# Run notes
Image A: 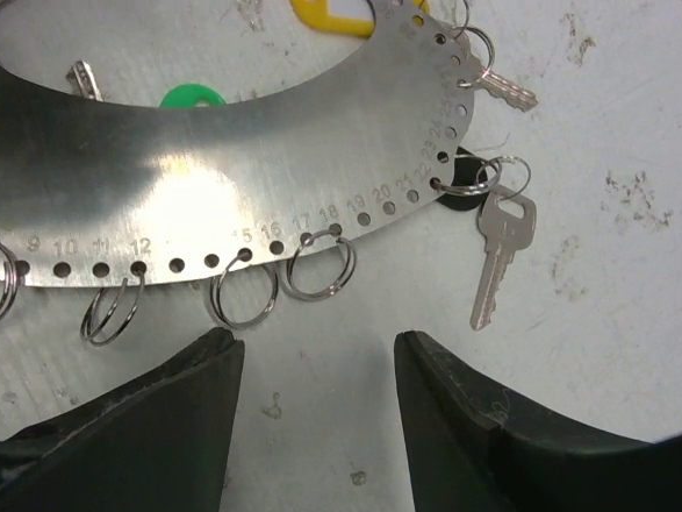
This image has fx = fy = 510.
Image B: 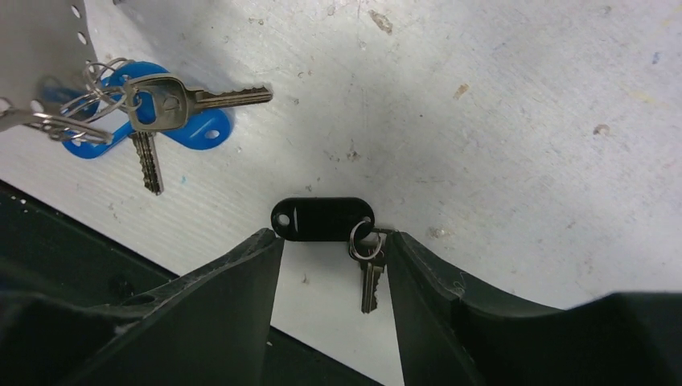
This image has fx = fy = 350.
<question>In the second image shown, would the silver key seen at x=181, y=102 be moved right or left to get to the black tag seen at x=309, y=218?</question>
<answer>Right</answer>
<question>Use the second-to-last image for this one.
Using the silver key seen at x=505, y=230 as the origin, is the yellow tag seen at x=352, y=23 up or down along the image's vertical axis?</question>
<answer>Up</answer>
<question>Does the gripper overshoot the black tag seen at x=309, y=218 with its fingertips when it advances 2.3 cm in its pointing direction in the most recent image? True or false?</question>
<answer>True</answer>
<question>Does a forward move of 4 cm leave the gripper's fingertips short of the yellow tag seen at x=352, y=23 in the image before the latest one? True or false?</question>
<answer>True</answer>
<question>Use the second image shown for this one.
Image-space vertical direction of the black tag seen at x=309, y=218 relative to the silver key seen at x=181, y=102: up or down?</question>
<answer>Down</answer>
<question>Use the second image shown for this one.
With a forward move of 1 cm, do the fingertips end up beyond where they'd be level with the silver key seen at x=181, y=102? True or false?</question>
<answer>False</answer>
